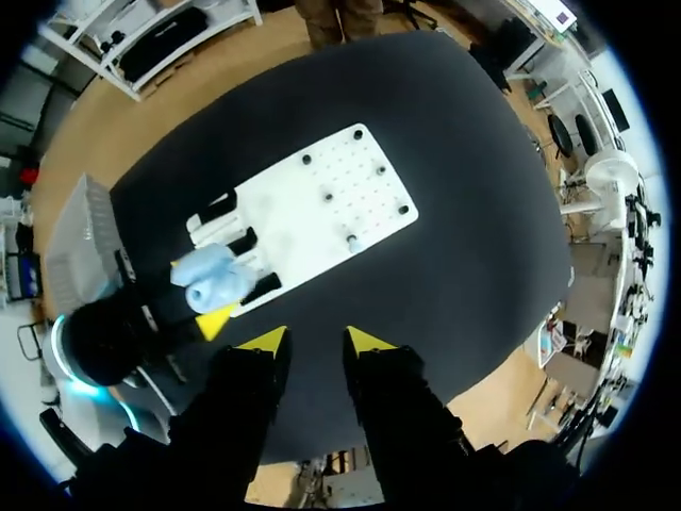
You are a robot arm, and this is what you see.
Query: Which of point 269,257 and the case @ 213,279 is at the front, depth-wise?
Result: the case @ 213,279
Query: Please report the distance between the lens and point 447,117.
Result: 29.4 centimeters
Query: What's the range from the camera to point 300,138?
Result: 29.5 centimeters
